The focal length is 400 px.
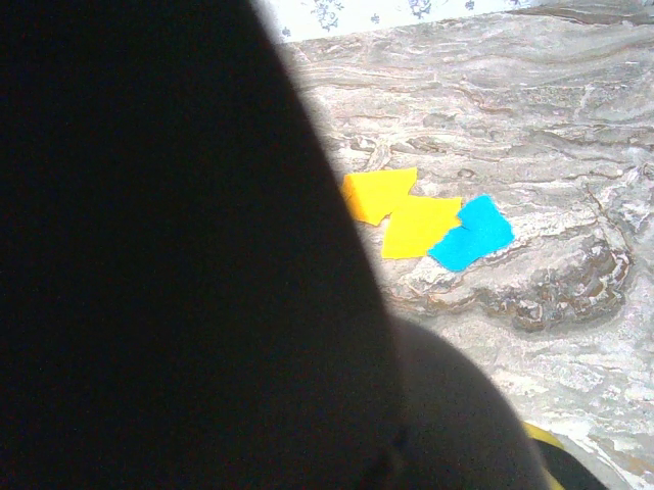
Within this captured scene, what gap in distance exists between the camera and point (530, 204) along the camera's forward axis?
329mm

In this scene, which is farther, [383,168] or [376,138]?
[376,138]

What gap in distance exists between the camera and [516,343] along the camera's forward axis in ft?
0.886

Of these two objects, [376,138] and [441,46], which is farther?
[441,46]

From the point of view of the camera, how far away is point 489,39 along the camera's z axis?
0.466 metres

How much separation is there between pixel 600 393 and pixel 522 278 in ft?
0.288

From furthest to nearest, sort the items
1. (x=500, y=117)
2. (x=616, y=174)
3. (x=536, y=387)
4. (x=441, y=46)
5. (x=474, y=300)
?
(x=441, y=46), (x=500, y=117), (x=616, y=174), (x=474, y=300), (x=536, y=387)

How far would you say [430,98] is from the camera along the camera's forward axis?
0.423m

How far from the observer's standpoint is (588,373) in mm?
253

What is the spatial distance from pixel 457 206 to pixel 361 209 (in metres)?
0.082

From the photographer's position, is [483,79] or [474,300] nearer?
[474,300]

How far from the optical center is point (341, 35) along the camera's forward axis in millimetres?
521

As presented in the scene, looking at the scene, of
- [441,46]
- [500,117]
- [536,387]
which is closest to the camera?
[536,387]

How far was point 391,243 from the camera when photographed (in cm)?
33.0

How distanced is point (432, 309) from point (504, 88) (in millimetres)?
266

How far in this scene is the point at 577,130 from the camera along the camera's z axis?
366mm

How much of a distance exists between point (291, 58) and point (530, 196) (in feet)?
1.125

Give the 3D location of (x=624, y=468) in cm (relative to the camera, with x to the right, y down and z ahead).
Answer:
(16.7, 12.6, 22.3)

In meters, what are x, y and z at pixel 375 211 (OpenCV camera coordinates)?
(0.041, -0.030, 0.351)

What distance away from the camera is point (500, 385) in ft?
0.842

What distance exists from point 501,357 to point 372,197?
6.68 inches

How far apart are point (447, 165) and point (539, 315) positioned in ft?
0.516

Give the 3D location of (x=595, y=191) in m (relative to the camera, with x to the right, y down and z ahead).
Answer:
(0.221, -0.045, 0.327)
